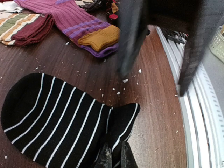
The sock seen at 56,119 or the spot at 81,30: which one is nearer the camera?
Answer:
The sock seen at 56,119.
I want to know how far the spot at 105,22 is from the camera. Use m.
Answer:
0.204 metres.
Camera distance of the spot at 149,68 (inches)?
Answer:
7.1 inches.
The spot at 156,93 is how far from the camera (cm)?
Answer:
15.4 centimetres.
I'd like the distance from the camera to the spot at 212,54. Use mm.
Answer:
372 millimetres.
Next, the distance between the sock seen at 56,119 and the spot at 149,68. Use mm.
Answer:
149 millimetres.
